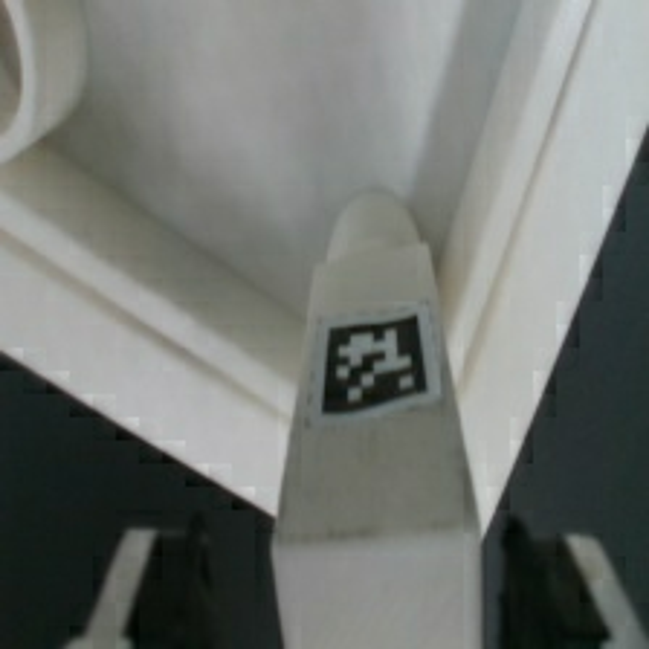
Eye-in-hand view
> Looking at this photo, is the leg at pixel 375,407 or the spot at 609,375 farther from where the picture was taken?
The spot at 609,375.
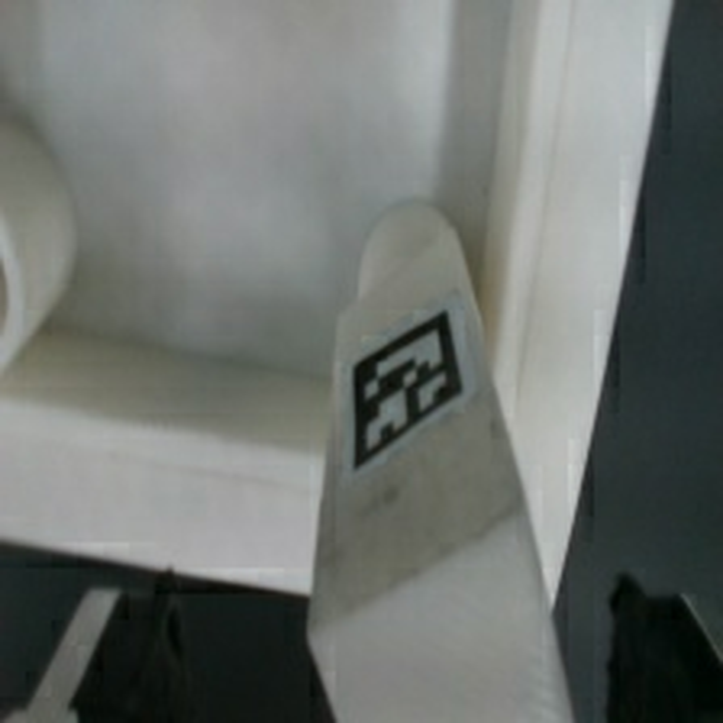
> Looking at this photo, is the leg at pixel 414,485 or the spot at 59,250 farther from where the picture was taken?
The spot at 59,250.
